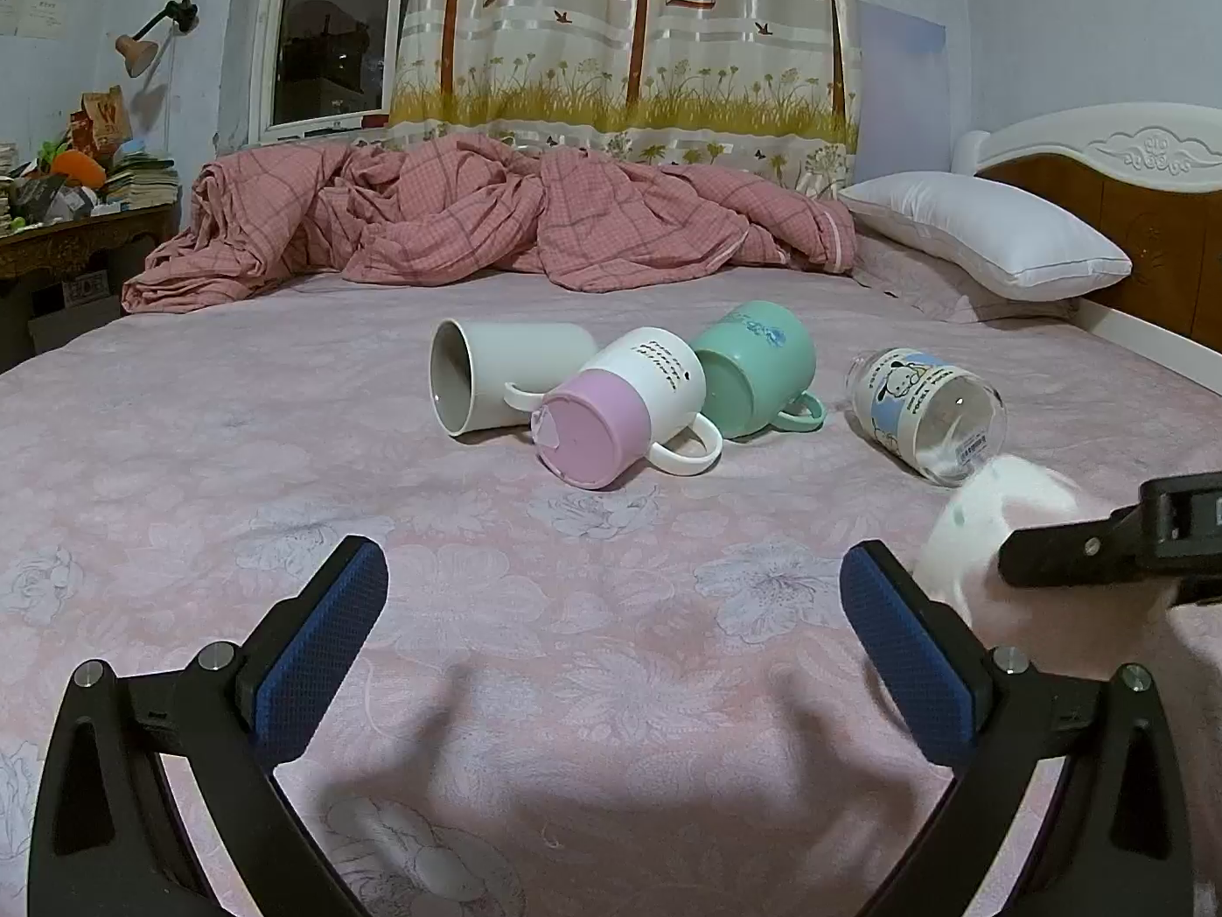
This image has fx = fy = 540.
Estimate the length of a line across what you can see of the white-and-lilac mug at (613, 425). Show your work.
Real span: about 12.1 cm
Endpoints: (541, 459), (705, 383)
Span in the image = sqrt((705 - 541)^2 + (459 - 383)^2) = 181 px
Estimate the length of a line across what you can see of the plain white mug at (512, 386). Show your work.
Real span: about 7.1 cm
Endpoints: (511, 425), (514, 323)
Span in the image = sqrt((514 - 511)^2 + (425 - 323)^2) = 102 px
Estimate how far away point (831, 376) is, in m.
0.522
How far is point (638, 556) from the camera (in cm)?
25.5
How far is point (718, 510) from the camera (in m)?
0.297
